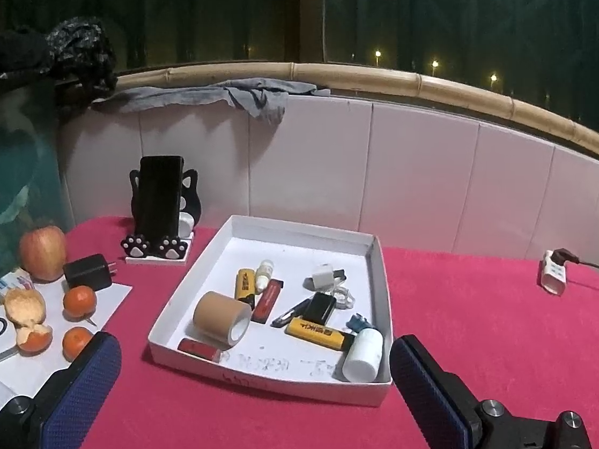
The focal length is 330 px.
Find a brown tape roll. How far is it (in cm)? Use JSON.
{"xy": [220, 317], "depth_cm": 35.0}
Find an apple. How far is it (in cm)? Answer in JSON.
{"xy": [42, 252], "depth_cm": 41.7}
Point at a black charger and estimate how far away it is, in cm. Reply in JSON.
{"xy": [89, 272], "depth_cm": 42.2}
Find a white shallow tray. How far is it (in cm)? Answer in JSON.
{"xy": [378, 274], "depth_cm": 45.5}
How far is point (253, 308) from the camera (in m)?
0.417
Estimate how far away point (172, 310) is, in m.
0.375
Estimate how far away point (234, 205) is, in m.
0.584
